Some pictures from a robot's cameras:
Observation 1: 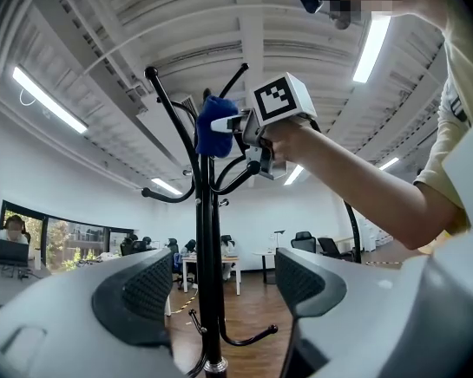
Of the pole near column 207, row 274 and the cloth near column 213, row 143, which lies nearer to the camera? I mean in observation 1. The pole
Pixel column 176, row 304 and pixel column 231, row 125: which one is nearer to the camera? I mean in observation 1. Pixel column 231, row 125
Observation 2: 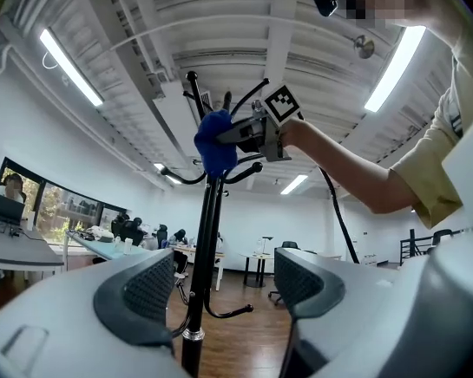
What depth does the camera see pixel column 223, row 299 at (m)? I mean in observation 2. 1.88 m
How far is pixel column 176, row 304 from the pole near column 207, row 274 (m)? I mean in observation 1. 2.54 m
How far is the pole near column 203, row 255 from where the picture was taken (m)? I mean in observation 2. 0.25 m
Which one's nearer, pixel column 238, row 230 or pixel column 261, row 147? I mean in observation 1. Pixel column 261, row 147
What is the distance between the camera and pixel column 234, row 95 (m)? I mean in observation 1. 1.53 m
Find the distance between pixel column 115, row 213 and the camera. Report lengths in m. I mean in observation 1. 2.55 m
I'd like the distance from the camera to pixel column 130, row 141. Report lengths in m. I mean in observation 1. 2.02 m
